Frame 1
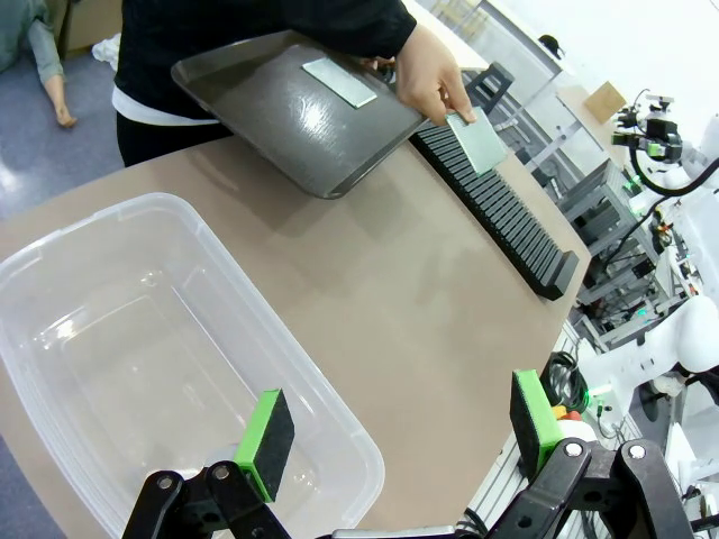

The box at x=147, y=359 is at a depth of 355 millimeters.
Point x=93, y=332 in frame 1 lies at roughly 336 millimeters from the camera.
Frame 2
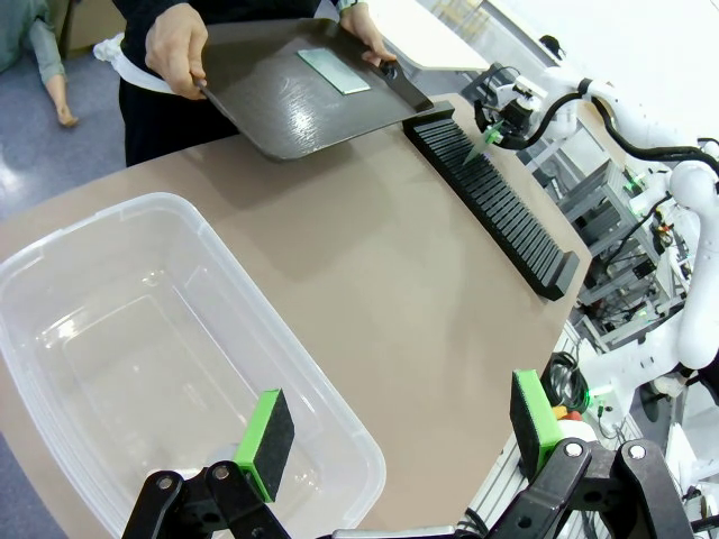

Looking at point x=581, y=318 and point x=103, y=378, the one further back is point x=581, y=318.
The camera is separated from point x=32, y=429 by 263 millimeters.
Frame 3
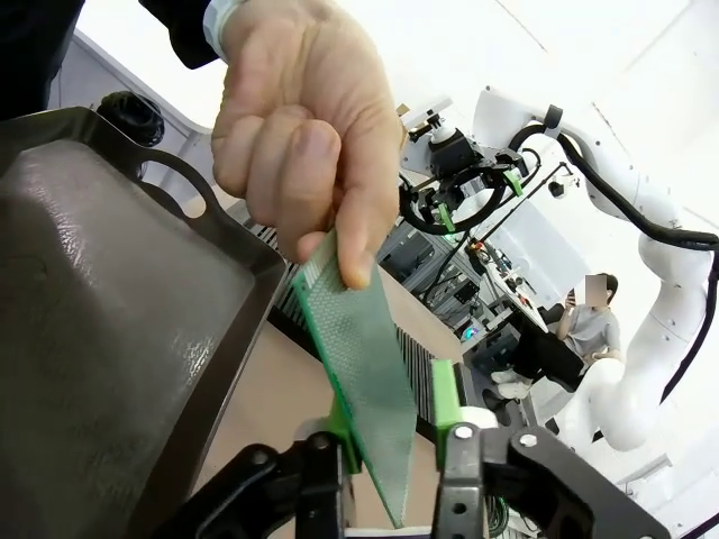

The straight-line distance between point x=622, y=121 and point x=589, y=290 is 2064 millimeters.
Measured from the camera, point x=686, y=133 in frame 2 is 593 millimeters away.
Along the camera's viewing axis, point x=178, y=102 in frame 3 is 713 millimeters out.
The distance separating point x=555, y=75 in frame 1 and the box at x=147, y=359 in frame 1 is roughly 3797 millimeters.
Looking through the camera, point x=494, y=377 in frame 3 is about 3162 millimeters away.
